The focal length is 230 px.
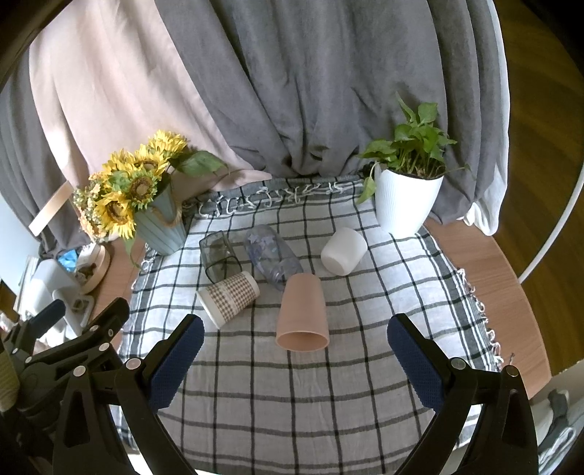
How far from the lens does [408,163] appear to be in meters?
0.365

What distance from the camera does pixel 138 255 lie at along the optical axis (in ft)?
1.714

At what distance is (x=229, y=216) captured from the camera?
55.7 cm

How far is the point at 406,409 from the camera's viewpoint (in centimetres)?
23.1

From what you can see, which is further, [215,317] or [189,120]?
[189,120]

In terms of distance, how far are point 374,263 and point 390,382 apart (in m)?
0.220

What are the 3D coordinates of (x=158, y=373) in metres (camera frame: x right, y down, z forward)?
(-0.050, 0.045, 0.064)

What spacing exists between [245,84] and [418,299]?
510 mm

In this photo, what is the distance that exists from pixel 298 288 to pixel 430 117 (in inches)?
15.18

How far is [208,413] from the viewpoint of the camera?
26.0 cm

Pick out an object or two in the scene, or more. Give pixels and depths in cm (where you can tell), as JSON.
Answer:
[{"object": "clear blue-patterned cup", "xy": [271, 256]}, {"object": "sunflower vase", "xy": [160, 227], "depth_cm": 42.8}, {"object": "pink cup", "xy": [303, 314], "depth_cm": 29.1}, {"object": "white cup", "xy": [344, 251], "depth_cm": 36.6}, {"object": "white plant pot", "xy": [405, 205], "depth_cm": 37.3}, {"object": "dark clear cup", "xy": [218, 258]}]

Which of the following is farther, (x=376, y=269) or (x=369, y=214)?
(x=369, y=214)

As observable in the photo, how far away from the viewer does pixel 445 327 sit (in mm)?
299

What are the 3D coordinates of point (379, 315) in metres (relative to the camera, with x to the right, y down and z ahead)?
(0.139, 0.105, 0.339)

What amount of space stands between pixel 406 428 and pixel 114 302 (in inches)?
14.40

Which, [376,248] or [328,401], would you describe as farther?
[376,248]

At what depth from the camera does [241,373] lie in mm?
304

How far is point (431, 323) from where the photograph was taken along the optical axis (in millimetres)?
310
